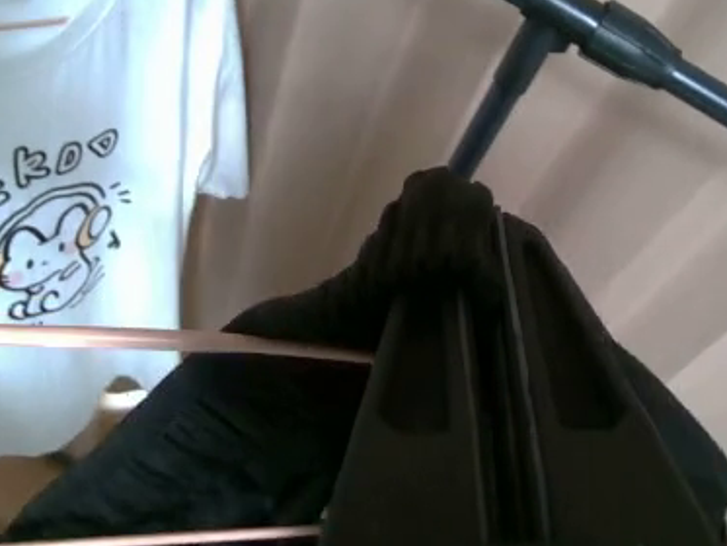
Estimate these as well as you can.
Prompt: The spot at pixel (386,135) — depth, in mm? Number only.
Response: 771

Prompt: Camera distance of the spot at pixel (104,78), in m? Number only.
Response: 0.588

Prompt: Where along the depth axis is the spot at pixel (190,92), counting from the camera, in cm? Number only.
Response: 66.1

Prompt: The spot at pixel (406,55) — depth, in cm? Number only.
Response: 68.6

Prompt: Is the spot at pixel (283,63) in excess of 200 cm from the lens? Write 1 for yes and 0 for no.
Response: 0

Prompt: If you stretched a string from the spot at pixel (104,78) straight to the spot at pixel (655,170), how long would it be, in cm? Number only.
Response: 54.3

